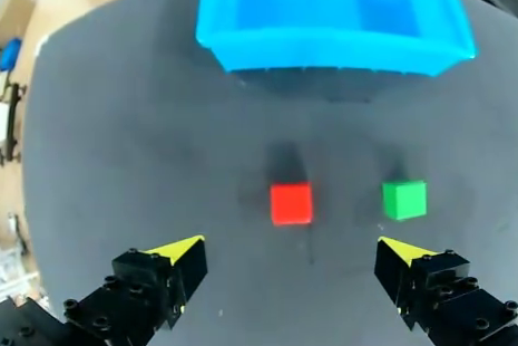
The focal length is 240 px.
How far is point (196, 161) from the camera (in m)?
0.20
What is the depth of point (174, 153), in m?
0.20
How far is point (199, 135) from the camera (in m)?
0.21
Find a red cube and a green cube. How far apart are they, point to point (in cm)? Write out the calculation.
Red cube: pixel (292, 199), depth ≈ 17.7 cm
Green cube: pixel (403, 198), depth ≈ 17.9 cm
Difference in the image plane ≈ 9.4 cm
Depth difference = 17.9 - 17.7 = 0.2 cm
Total distance = √(difference in the image plane² + depth difference²) = √(9.4² + 0.2²) = 9.4 cm
